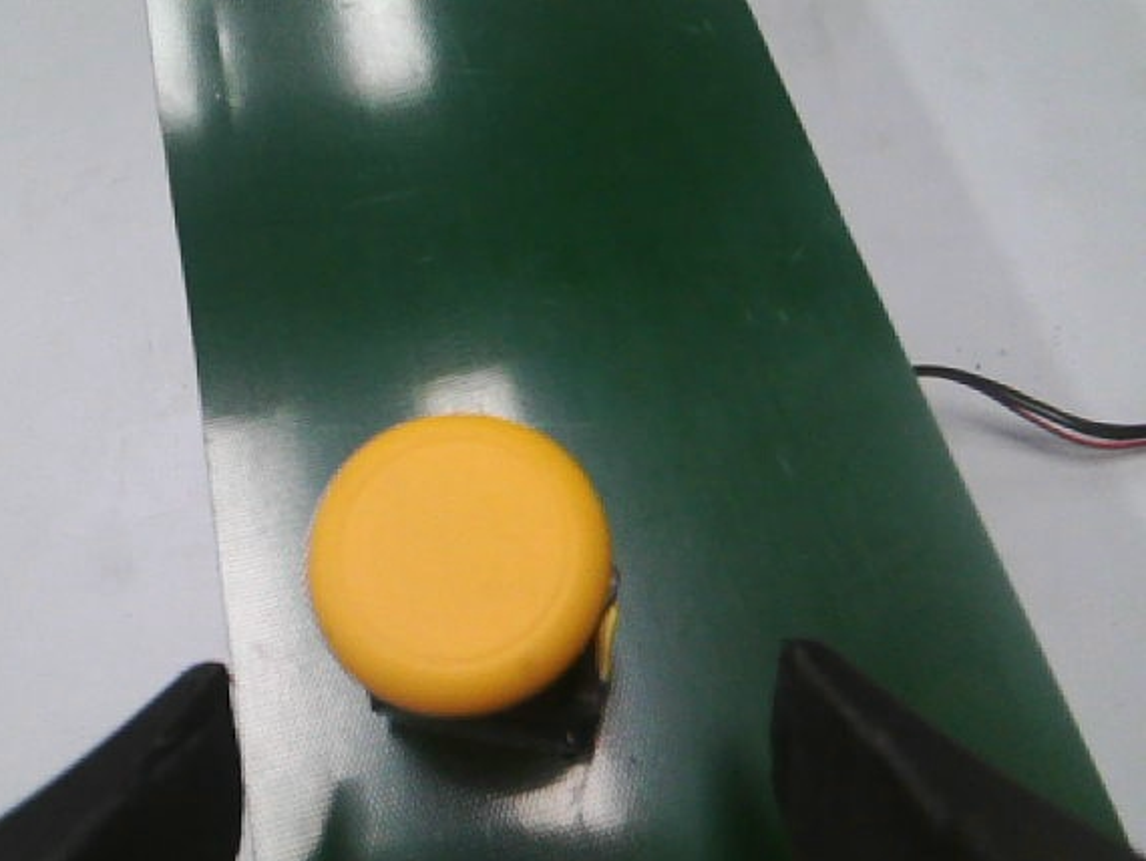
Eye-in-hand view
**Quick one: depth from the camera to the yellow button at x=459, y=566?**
12.2 centimetres, roughly.

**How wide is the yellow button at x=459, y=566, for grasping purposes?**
Around 3.9 centimetres across.

